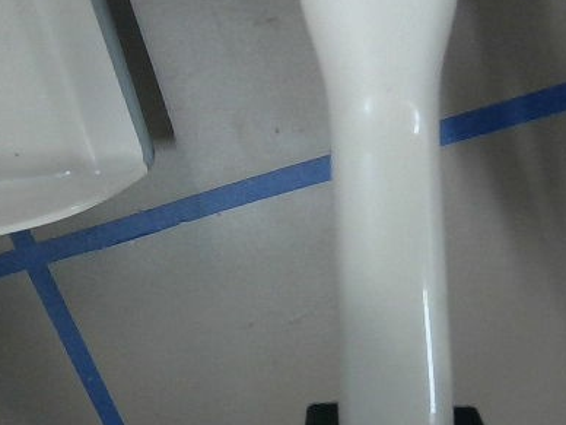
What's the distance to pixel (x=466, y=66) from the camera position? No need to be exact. Pixel (x=466, y=66) sits about 24 cm away.
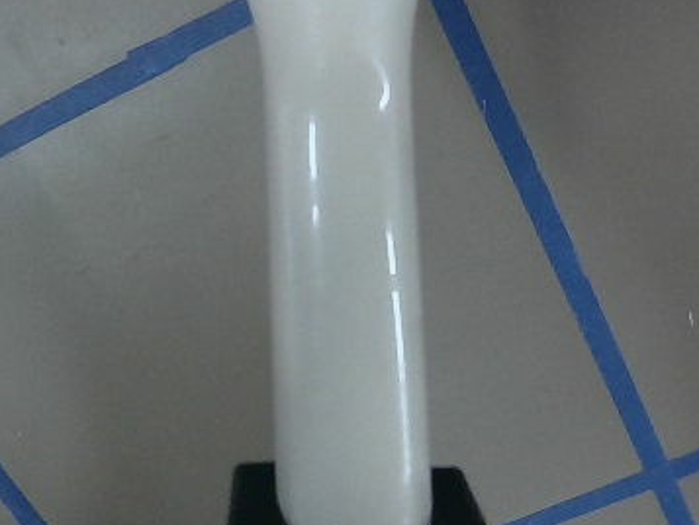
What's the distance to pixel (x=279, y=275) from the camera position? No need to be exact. Pixel (x=279, y=275) sits about 14 cm away.
